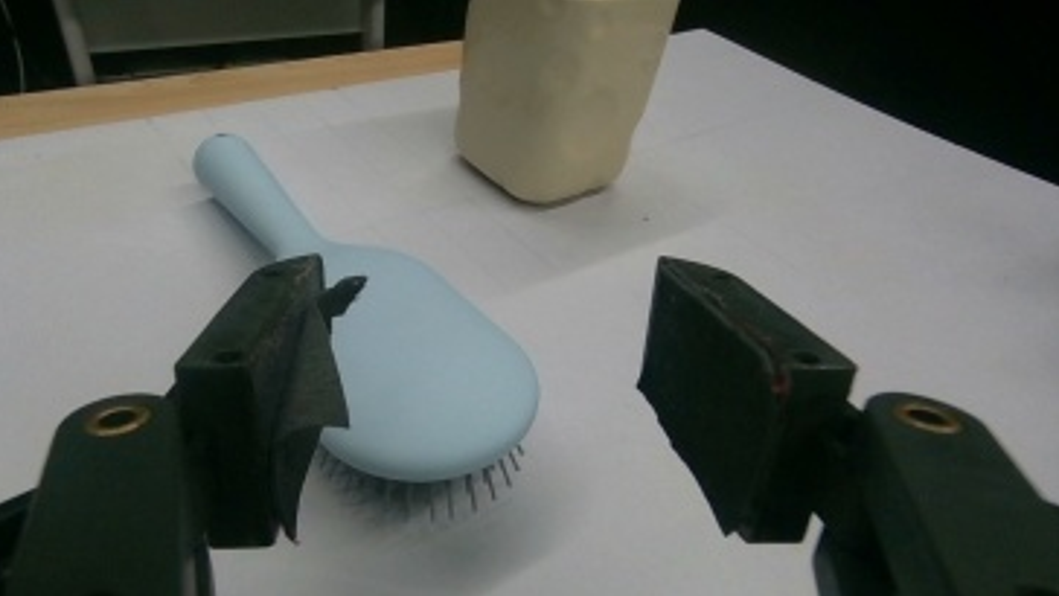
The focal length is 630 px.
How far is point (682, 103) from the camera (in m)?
0.480
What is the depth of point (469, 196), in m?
0.345
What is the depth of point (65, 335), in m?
0.238
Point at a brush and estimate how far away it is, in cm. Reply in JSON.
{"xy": [437, 373], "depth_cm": 18.9}
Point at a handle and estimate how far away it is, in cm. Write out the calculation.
Pixel: (237, 178)
Opposite edges: (236, 217), (278, 181)
Size in pixels = sqrt((278 - 236)**2 + (217 - 181)**2) = 55 px
Physical size ~ 2.4 cm
Distance from the camera = focal length * physical size / size in pixels = 630 * 2.4 / 55 = 27.5 cm
